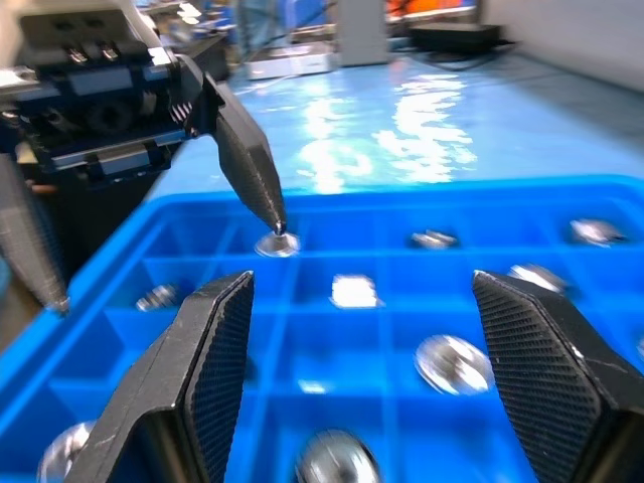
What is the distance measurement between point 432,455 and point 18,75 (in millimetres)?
211

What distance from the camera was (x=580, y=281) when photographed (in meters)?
0.210

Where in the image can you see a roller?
(277,245)

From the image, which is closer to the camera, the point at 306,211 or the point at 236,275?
the point at 236,275

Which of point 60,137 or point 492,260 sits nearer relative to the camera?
point 60,137

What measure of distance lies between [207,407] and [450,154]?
1.376 feet

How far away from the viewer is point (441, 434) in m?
0.167

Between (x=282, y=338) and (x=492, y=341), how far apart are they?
0.410 ft

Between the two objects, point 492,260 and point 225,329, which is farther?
point 492,260

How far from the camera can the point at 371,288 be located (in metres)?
0.228

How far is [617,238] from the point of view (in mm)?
232

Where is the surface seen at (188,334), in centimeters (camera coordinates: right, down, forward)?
(-2.3, 1.7, 7.2)

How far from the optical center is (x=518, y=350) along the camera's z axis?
82 millimetres

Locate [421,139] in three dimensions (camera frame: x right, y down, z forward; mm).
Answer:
(127, -124, 478)

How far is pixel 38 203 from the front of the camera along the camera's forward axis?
0.423 feet

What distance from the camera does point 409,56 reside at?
0.884 m

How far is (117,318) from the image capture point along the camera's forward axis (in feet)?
0.717

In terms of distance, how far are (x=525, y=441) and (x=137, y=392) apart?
7.4 centimetres
